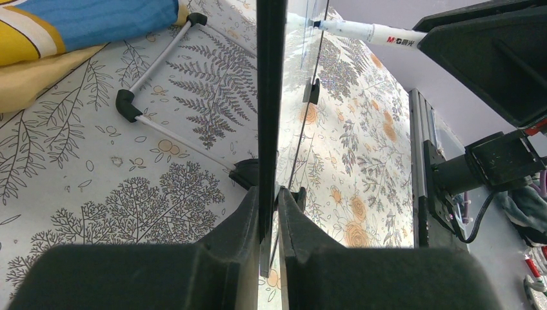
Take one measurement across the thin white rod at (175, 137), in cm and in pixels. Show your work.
Actual span ≈ 8.7 cm
Opposite edges: (137, 116), (234, 169)
Span in pixels = √((234 - 137)² + (169 - 116)²) = 111 px
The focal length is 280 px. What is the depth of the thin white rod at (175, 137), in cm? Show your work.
Depth = focal length · actual span / span in pixels = 280 · 8.7 / 111 = 21.9 cm
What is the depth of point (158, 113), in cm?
21.9
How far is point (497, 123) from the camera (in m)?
0.72
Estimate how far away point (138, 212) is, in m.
0.18
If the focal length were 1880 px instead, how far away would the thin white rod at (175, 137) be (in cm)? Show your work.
Depth = focal length · actual span / span in pixels = 1880 · 8.7 / 111 = 147.4 cm
